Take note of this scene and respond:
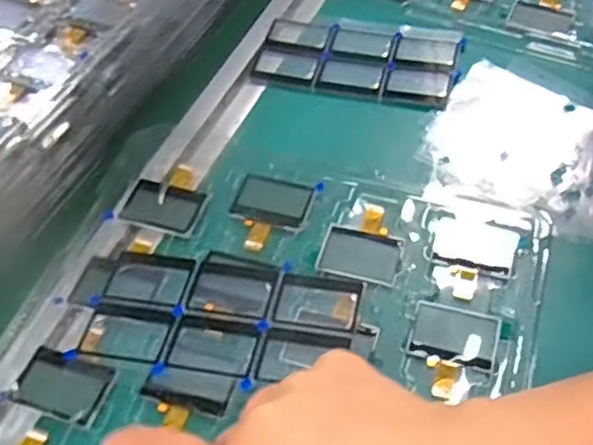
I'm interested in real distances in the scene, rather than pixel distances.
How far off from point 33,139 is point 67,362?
0.418 ft

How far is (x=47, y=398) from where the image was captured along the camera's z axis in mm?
374

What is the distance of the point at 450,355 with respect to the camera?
0.35 meters

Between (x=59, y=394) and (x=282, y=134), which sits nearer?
(x=59, y=394)

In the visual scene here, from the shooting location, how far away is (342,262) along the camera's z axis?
0.39 m

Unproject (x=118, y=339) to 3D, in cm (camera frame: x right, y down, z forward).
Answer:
(-9.0, 6.0, 38.4)

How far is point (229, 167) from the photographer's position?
43.8cm

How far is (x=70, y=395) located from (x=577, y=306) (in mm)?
268

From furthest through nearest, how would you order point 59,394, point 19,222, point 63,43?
1. point 63,43
2. point 19,222
3. point 59,394

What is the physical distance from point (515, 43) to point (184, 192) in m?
0.25

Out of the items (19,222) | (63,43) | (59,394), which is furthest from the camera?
(63,43)

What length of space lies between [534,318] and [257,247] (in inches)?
6.40

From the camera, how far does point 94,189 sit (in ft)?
1.43

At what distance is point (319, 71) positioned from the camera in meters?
0.47

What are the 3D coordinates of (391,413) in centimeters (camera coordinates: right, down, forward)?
(3.5, 6.7, 24.1)

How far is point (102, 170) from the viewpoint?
44.3 centimetres

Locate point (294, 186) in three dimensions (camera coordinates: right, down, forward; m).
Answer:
(0.001, -0.023, 0.424)

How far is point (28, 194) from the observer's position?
1.357ft

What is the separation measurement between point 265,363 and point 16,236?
16.1cm

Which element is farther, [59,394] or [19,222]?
[19,222]

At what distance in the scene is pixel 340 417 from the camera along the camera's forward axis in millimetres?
238

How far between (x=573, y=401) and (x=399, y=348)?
122 millimetres

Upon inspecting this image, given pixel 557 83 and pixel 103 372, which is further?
pixel 557 83
